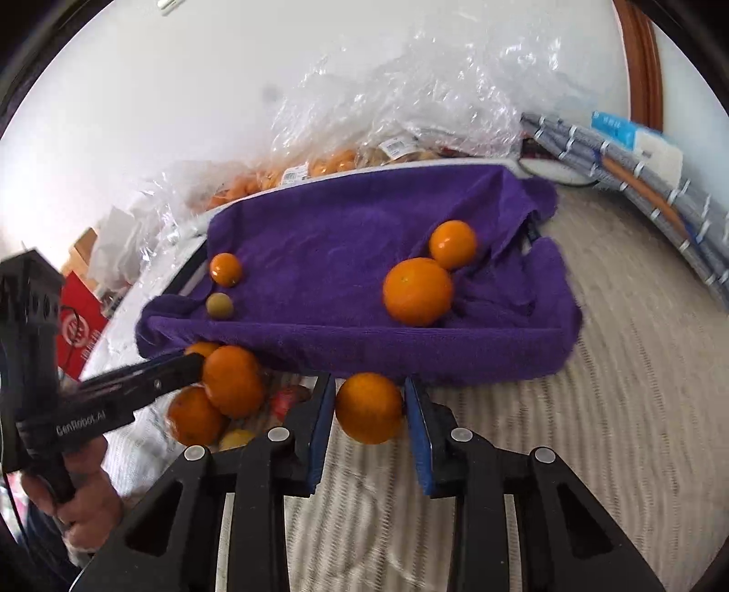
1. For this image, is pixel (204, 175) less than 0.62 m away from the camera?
yes
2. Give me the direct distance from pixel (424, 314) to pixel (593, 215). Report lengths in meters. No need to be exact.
Straight line: 0.23 m.
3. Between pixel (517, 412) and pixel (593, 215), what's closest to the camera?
Pixel (517, 412), by the look of it.
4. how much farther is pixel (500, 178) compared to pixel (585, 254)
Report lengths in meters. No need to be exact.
About 0.04 m.
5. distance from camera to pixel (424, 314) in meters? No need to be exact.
It's about 0.15 m away.
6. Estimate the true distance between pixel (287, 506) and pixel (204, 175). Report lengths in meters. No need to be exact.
About 0.46 m, straight-line.
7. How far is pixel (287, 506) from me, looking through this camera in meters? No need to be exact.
Estimated at 0.11 m.
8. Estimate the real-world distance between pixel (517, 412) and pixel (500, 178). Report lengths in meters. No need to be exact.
They're about 0.21 m apart.
